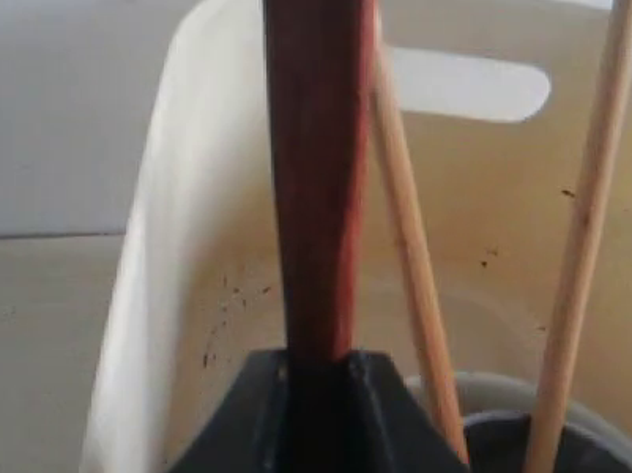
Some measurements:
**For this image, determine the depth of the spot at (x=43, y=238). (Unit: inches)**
12.6 in

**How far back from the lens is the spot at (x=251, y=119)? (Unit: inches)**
9.8 in

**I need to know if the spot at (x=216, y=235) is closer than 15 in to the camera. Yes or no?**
yes

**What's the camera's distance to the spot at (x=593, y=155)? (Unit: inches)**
10.7 in

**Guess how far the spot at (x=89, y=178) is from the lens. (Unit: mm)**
296 mm

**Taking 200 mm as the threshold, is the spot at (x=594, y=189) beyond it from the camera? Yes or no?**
yes

